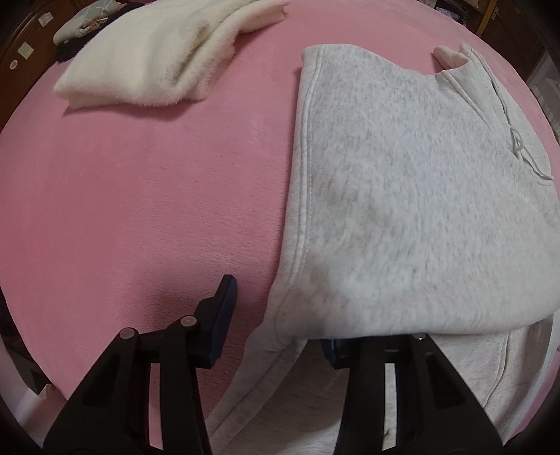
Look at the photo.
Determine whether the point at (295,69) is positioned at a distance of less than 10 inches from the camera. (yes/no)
Yes
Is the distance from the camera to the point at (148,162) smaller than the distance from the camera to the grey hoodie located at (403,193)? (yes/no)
No
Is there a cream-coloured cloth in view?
Yes, at the top left.
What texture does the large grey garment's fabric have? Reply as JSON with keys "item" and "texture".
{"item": "large grey garment", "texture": "soft, finely flecked"}
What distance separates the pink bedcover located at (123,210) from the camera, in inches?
The camera is 5.0 inches from the pink bedcover located at (123,210).
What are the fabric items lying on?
A pink cloth surface.
